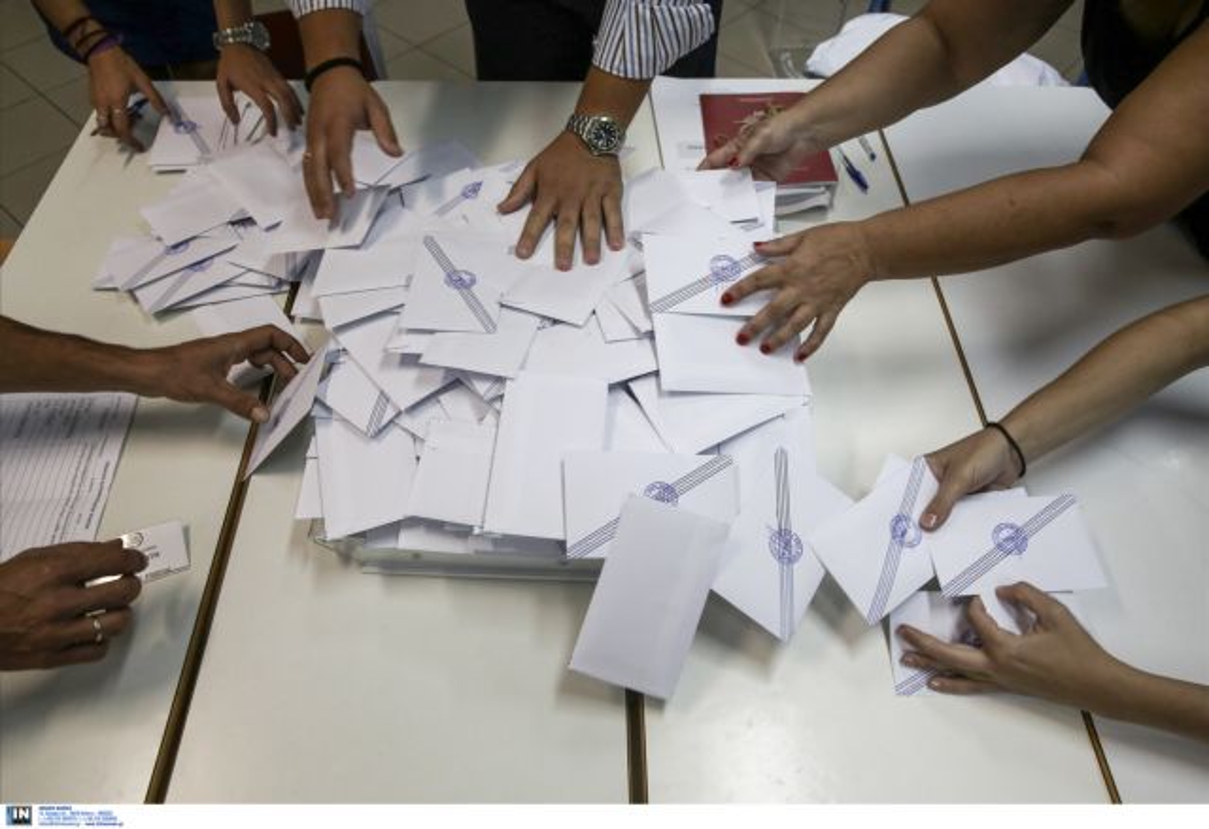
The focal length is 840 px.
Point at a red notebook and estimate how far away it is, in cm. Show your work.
Location: (750, 112)
Opposite edges: (701, 97), (837, 178)
Apparent size = √((837 - 701)² + (178 - 97)²) = 158 px
Real size ≈ 18.1 cm
Distance from the camera = focal length · real size / apparent size = 840 · 18.1 / 158 = 96.2 cm
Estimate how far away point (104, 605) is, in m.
0.620
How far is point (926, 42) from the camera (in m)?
0.838
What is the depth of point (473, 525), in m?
0.620
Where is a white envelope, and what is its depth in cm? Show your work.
Location: (777, 524)
Opposite edges: (769, 631), (786, 414)
Apparent size = √((786 - 769)² + (631 - 414)²) = 218 px
Real size ≈ 16.8 cm
Distance from the camera = focal length · real size / apparent size = 840 · 16.8 / 218 = 64.7 cm
